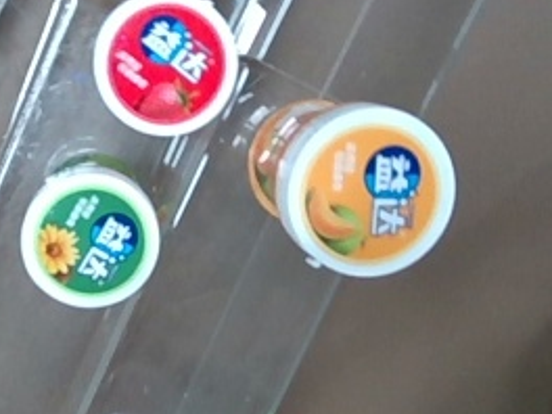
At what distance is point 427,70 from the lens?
19.74 inches

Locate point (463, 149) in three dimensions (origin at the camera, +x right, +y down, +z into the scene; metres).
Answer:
(0.111, -0.034, 0.514)

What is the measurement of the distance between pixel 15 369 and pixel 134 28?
0.271 metres

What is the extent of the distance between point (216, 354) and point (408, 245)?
26.2cm

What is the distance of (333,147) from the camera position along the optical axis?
0.849ft

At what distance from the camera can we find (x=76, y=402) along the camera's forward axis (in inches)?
19.46

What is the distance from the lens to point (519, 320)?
542mm

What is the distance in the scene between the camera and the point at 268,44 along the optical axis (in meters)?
0.480

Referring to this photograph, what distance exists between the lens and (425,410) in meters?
0.541

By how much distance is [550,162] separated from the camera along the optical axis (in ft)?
1.727

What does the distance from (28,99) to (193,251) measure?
13.5 cm

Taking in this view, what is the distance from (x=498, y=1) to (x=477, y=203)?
12.1 cm

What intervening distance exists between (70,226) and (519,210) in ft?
1.040

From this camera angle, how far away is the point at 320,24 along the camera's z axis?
48.4 cm

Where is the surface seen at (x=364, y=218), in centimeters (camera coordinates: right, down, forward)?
(2.7, 0.4, 26.4)

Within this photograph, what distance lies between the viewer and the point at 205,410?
1.677 ft

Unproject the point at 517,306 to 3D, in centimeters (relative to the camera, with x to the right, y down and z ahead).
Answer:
(15.0, 6.4, 54.0)
